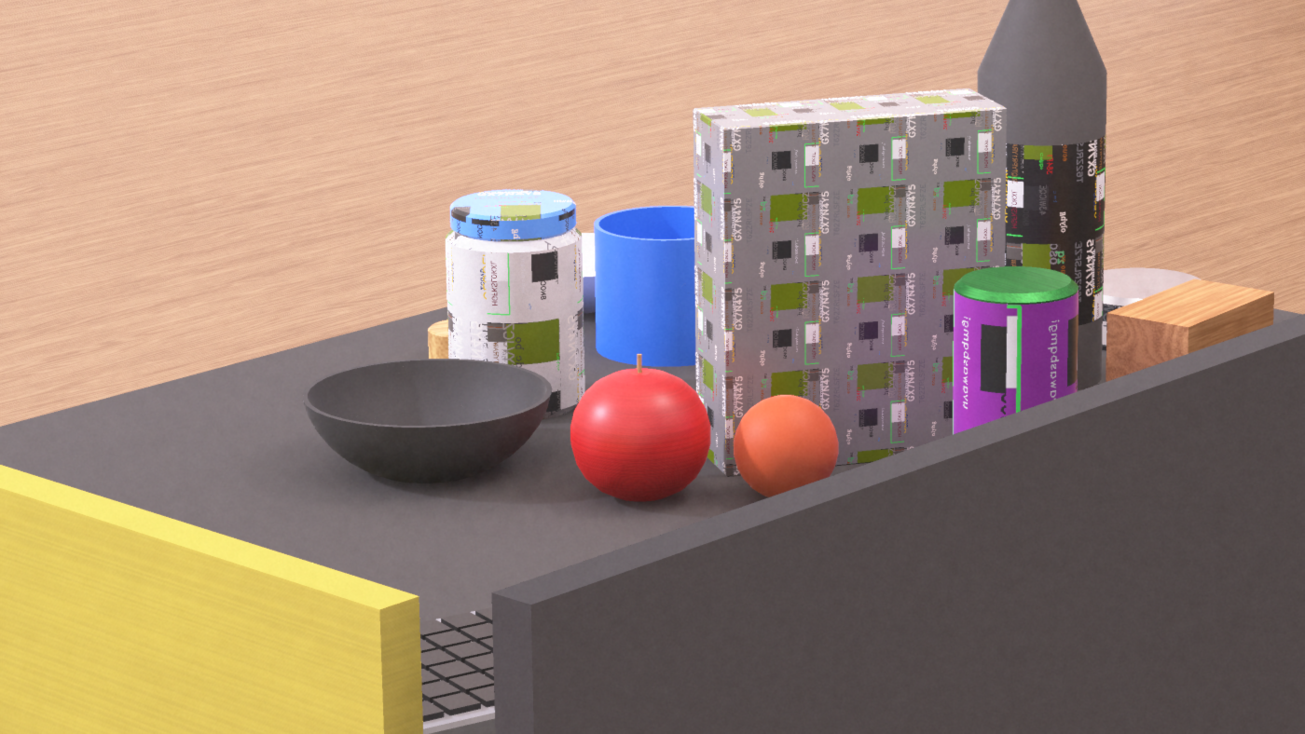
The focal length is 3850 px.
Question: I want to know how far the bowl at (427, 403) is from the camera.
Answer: 2.20 m.

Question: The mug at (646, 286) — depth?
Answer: 2.33 m.

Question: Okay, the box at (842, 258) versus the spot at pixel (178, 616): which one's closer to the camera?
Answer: The spot at pixel (178, 616).

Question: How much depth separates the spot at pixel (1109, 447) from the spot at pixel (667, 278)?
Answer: 0.72 m.

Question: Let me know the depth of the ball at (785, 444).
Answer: 2.05 m.

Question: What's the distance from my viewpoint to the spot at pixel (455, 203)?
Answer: 2.23 m.

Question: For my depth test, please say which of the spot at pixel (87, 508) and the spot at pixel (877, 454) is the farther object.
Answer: The spot at pixel (877, 454).

